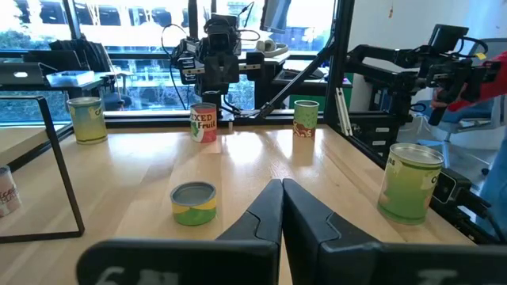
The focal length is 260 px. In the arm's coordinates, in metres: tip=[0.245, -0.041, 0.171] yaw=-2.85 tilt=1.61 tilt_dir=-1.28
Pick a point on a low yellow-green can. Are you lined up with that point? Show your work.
Low yellow-green can: pixel (194, 203)
Spot straight below the gripper: below the picture
Gap right in the picture: about -0.093 m
Gap up in the picture: about 0.225 m
Picture right, in the arm's axes = (cos(yaw), sin(yaw)) = (cos(-2.85), sin(-2.85)) = (-0.958, -0.287)
Picture up, in the arm's axes = (-sin(yaw), cos(yaw)) = (0.287, -0.958)
Move = gap right * picture right + gap up * picture up = -0.093 * (-0.958, -0.287) + 0.225 * (0.287, -0.958) = (0.154, -0.189) m
New position = tip + move = (0.245, -0.041) + (0.154, -0.189) = (0.399, -0.230) m
Length of the move = sqrt(0.154^2 + (-0.189)^2) = 0.244 m
Lined up (within 0.02 m)? 0.244 >= 0.02, so no
